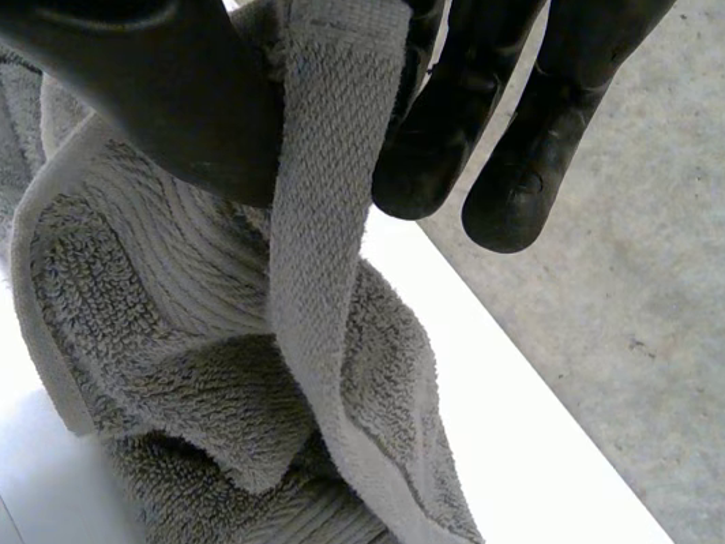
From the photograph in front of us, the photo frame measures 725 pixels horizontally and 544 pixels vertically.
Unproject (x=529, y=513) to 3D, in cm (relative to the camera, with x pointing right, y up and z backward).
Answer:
(13.0, -18.9, -43.1)

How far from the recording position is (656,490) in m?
0.60

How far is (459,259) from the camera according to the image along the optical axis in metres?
0.66

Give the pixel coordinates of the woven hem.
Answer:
[329, 205]

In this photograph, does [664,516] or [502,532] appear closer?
[502,532]

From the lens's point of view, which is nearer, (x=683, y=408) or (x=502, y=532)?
(x=502, y=532)

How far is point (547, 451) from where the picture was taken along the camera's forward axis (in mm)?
526

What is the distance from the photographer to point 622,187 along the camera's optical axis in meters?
0.57

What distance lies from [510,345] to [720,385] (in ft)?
0.68

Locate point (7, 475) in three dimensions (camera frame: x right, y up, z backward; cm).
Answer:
(-13.0, -7.5, -19.1)

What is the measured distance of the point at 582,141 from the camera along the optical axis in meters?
0.58

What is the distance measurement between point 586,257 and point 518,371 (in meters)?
0.15

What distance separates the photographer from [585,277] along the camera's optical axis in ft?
1.98

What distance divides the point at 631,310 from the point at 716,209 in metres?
0.13

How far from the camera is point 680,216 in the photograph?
0.55 metres

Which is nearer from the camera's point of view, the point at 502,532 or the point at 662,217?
the point at 502,532

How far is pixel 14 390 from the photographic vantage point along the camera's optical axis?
209 millimetres

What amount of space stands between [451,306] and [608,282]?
17.1cm
